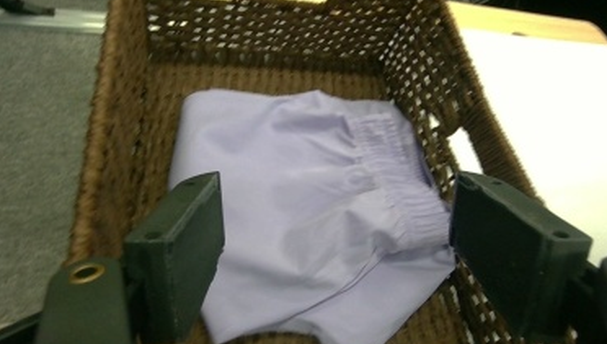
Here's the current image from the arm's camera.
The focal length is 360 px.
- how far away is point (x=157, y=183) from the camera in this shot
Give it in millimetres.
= 281
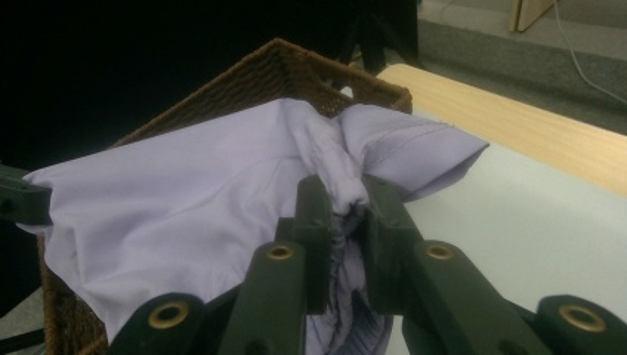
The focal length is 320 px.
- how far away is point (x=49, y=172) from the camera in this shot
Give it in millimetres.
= 182
